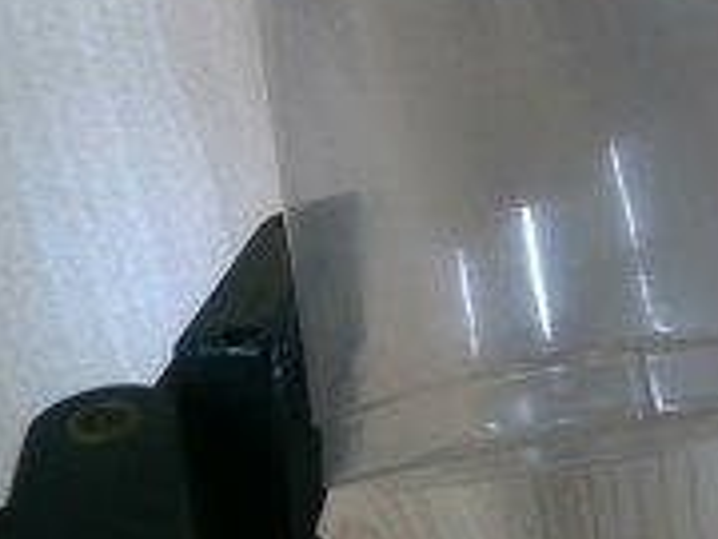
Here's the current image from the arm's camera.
Pixel (440, 433) is how far from the camera?
A) 2.7 inches
B) 1.2 inches
=> A) 2.7 inches
How much distance separates the camera from pixel (432, 337)?
A) 1.3 inches
B) 11.8 inches
C) 5.7 inches
D) 2.7 inches
=> D) 2.7 inches
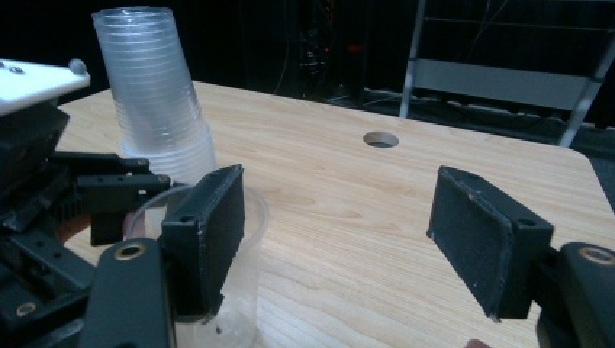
Pixel (377, 31) is how far from the camera?
A) 458.5 inches
B) 77.1 inches
C) 139.7 inches
D) 253.1 inches
=> B) 77.1 inches
How much distance separates the camera from pixel (334, 61)?
A) 51.7 inches
B) 80.4 inches
C) 194.1 inches
D) 124.9 inches
=> B) 80.4 inches
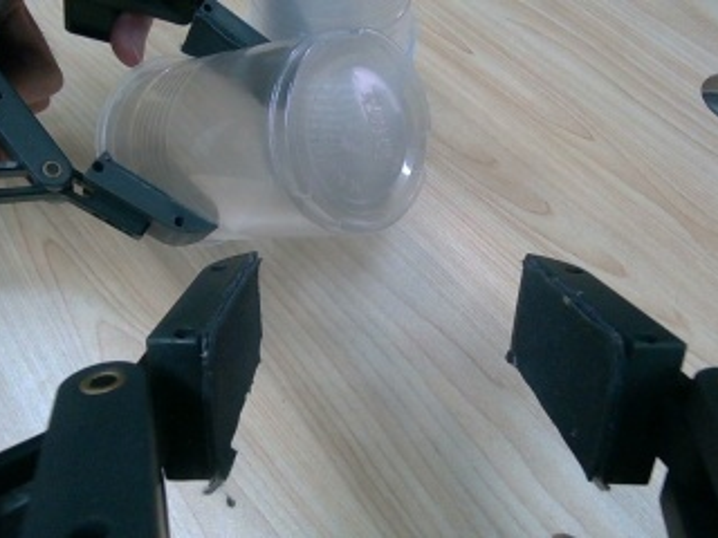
Pixel (339, 274) is how far from the camera?
A) 6.8 inches
B) 9.9 inches
=> B) 9.9 inches
How much distance separates the camera from pixel (436, 162)?
A) 4.1 inches
B) 11.3 inches
C) 18.8 inches
D) 6.8 inches
=> B) 11.3 inches
